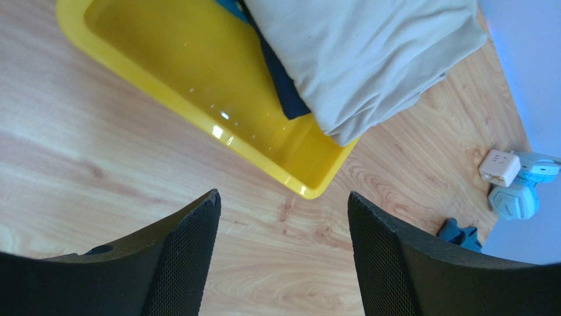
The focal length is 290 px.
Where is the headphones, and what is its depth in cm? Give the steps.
Position in the image: (527, 198)
Opposite edges: (504, 218), (540, 154)
Apparent size = sqrt((540 - 504)^2 + (218 - 154)^2) = 73 px
Physical size ≈ 17.5 cm
Depth = focal length * physical size / apparent size = 290 * 17.5 / 73 = 69.5 cm
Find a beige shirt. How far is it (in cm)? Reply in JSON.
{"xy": [369, 59], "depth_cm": 23.5}
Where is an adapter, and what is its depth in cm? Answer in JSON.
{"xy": [499, 166], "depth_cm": 61.6}
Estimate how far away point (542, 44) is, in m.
0.469
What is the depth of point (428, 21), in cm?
23.7
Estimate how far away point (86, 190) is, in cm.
23.2
